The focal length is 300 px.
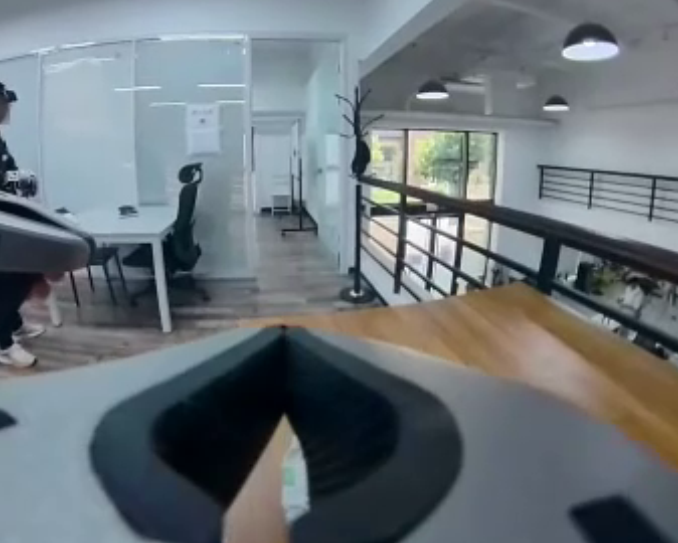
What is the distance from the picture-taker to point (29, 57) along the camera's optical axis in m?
1.526

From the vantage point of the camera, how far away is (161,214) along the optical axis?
86.48 inches

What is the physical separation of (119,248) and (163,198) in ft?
2.035

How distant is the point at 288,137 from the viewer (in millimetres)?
4739

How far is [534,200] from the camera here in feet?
21.960

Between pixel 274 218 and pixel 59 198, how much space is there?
3.388 m

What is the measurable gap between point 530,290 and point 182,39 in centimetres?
311.3

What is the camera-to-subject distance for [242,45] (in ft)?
7.009

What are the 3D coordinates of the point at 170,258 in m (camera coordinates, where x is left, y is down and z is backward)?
(1.316, -0.050, -2.198)

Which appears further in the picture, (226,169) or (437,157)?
(437,157)

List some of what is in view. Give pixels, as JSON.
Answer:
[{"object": "pack", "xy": [296, 479]}]

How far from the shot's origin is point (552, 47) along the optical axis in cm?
419.0

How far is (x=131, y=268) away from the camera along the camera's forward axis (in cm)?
253.5

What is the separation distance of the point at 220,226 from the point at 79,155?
1557 mm

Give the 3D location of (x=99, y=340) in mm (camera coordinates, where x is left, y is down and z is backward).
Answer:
(1637, 594, -1824)

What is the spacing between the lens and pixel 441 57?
4523mm

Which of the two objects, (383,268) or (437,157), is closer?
(383,268)

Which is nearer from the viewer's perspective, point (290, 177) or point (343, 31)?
point (343, 31)
